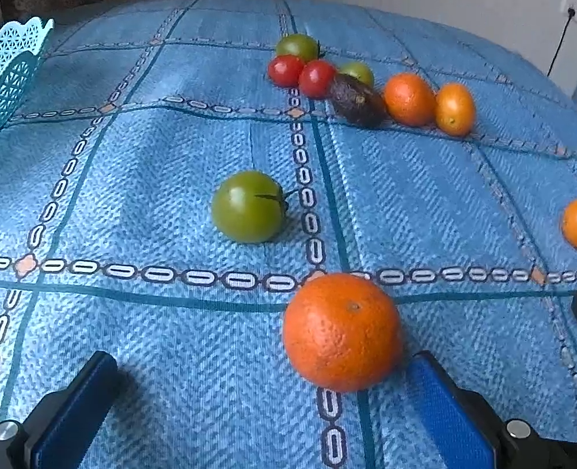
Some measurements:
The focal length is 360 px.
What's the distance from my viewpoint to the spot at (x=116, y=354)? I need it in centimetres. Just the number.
10.8
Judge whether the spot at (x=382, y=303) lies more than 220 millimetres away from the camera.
no
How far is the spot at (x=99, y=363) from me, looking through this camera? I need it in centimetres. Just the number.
9.1
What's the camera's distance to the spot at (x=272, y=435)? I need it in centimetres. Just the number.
9.9
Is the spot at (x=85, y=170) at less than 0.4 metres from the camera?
yes
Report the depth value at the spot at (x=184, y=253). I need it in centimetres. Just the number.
13.9
